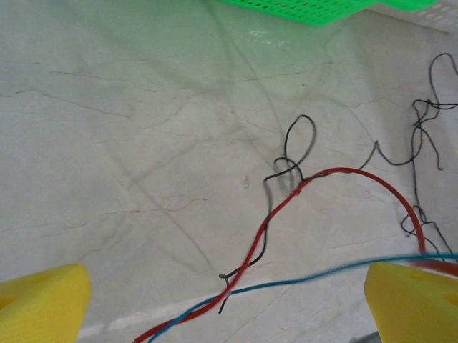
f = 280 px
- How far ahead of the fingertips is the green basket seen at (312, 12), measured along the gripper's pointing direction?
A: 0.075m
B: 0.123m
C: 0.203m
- C: 0.203m
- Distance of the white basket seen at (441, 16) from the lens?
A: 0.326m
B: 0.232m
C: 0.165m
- A: 0.326m
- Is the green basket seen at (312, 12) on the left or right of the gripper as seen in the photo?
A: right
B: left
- A: right
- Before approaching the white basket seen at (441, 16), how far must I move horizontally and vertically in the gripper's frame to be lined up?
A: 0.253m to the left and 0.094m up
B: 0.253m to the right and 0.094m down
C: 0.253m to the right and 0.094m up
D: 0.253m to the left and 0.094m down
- C: 0.253m to the right and 0.094m up
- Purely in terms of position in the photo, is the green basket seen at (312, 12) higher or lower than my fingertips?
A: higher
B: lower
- A: higher
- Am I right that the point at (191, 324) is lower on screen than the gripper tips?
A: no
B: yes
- B: yes
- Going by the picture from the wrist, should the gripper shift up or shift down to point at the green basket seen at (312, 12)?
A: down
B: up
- B: up
